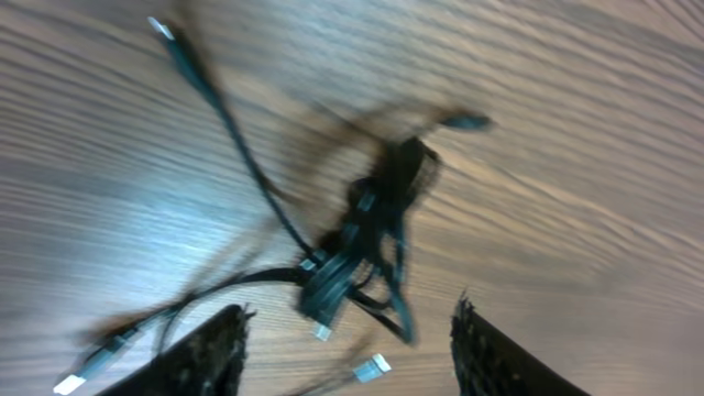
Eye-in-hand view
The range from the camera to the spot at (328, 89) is 7.2 inches.
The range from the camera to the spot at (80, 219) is 7.2 inches.
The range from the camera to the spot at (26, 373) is 8.6 inches.
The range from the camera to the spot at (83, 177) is 6.8 inches.
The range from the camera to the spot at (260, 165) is 7.6 inches.
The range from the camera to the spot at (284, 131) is 7.4 inches.
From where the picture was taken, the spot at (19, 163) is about 6.4 inches away.
